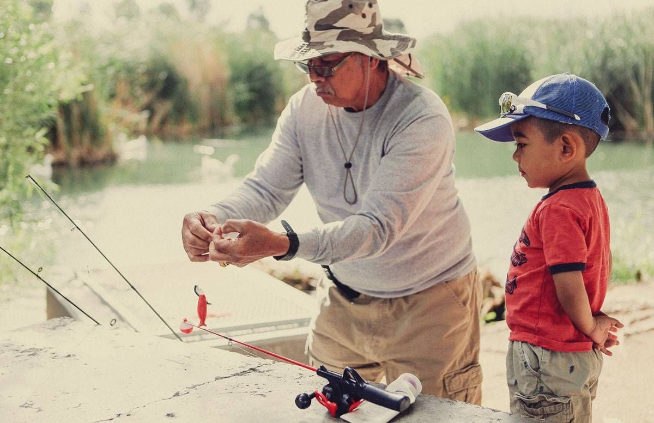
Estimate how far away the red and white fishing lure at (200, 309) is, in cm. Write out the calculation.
Edge pixels: (198, 286), (182, 332)
Physical size ≈ 13.6 cm
Size in pixels = √((198 - 182)² + (332 - 286)²) = 49 px
Focal length ≈ 770 px
Depth = focal length × physical size / size in pixels = 770 × 13.6 / 49 = 213.7 cm
